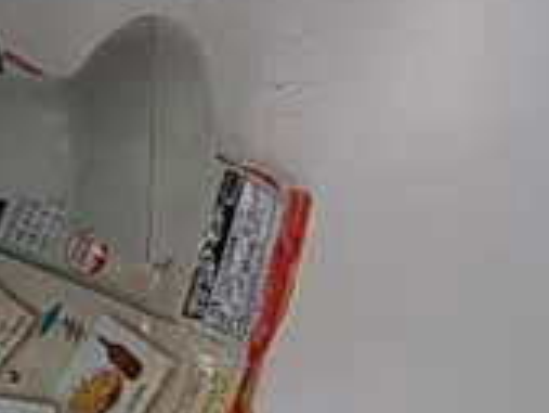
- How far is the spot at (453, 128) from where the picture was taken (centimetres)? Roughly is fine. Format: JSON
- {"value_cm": 38}
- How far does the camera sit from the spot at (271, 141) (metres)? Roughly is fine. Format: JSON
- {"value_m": 0.32}
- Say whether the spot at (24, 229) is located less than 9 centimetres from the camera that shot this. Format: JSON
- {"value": false}
